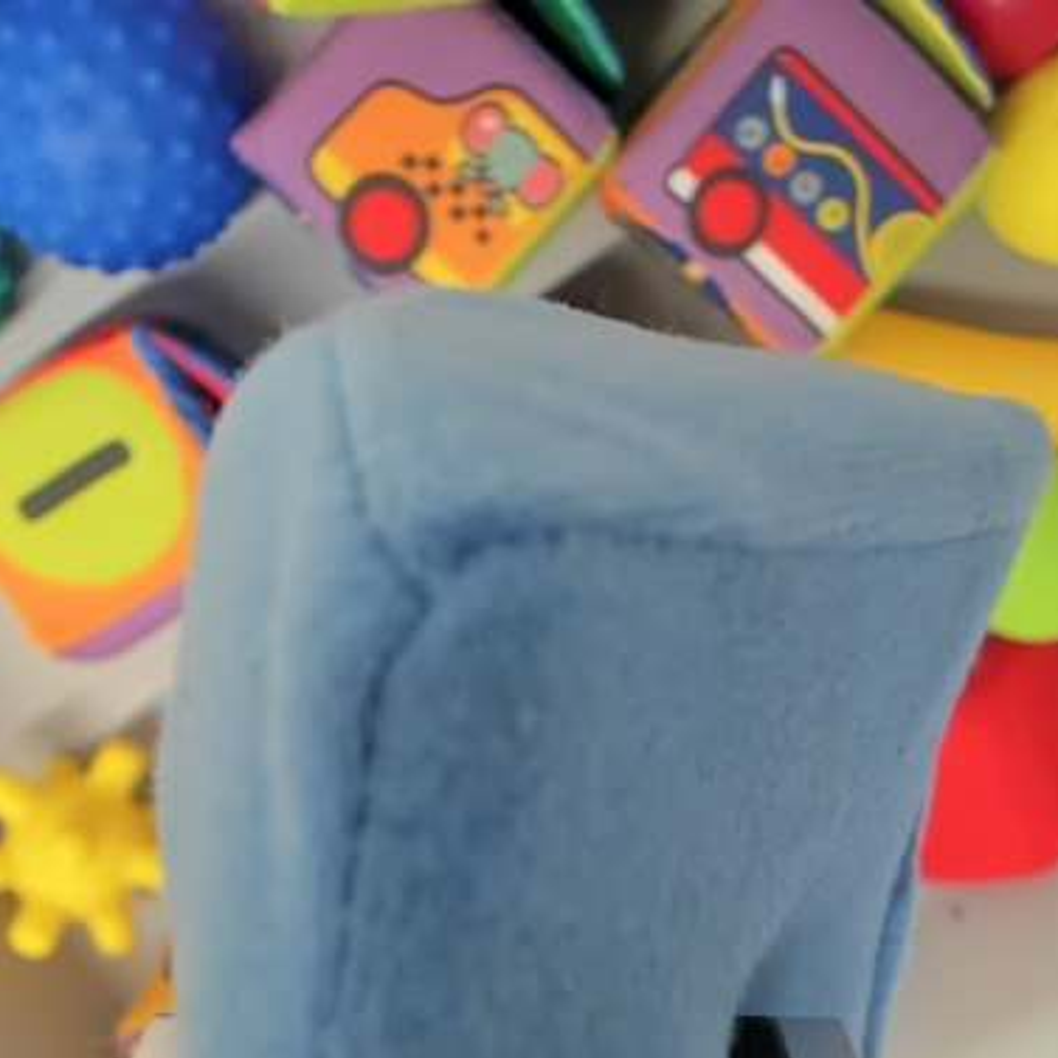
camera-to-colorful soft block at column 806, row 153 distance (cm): 39
